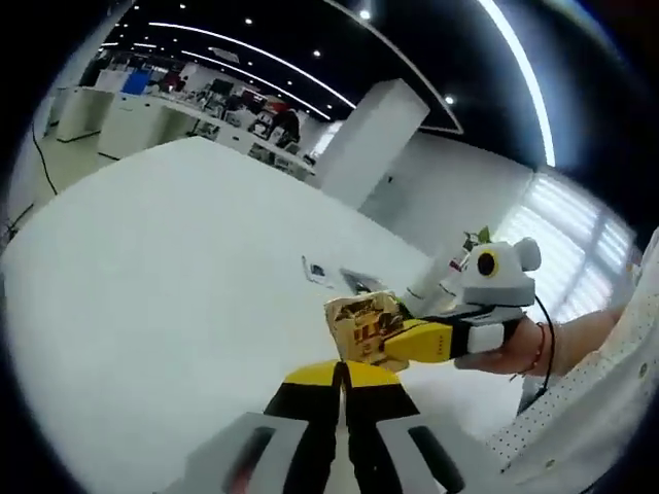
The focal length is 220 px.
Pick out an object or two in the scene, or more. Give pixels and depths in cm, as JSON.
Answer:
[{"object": "broad white table", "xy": [154, 257], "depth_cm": 14.9}, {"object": "crinkled gold foil packet", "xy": [362, 324], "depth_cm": 13.7}]

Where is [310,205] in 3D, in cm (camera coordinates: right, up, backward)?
(-9.0, 17.7, -67.6)

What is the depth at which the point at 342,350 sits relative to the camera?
0.131 metres

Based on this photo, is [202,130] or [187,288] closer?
[187,288]

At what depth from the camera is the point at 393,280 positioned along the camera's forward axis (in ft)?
1.717

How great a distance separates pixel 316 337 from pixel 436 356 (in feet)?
0.392

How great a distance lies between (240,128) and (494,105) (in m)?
3.584

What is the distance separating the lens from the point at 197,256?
0.192 meters

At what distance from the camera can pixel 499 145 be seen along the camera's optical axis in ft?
6.877

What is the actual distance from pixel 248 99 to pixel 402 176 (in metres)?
3.732

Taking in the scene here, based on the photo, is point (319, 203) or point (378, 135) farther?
point (378, 135)

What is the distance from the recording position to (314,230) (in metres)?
0.488

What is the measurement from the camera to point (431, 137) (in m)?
3.160

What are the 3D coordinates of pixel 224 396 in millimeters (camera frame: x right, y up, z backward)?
(-72, -86, -105)

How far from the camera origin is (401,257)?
83.4cm

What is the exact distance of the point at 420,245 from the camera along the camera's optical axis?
110.70 inches

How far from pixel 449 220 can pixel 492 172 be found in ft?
3.189

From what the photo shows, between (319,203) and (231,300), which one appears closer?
(231,300)
